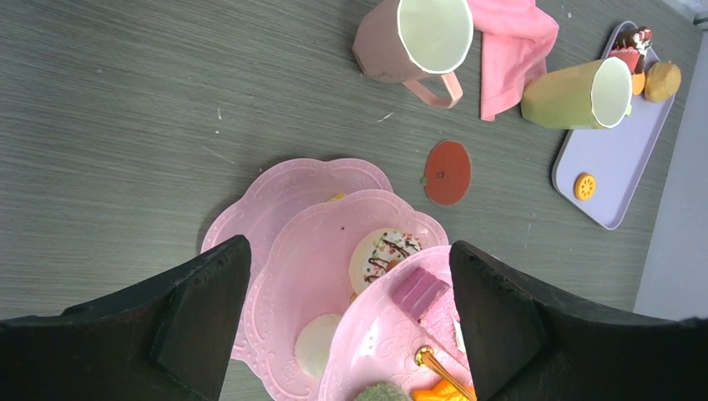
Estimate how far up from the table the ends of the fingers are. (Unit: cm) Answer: 25.1
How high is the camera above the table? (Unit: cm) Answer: 38.2
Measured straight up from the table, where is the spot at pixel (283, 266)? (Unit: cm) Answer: 11.3
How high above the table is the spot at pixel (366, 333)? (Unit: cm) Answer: 21.2
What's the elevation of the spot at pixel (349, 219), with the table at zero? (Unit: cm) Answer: 10.7
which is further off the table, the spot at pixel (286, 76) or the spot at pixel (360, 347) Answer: spot at pixel (360, 347)
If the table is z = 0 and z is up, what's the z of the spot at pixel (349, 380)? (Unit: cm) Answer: 21.3
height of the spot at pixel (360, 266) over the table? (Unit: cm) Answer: 12.6
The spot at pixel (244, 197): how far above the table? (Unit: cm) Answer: 1.8
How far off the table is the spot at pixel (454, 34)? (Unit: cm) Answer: 10.4
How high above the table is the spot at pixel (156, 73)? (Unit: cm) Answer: 0.0
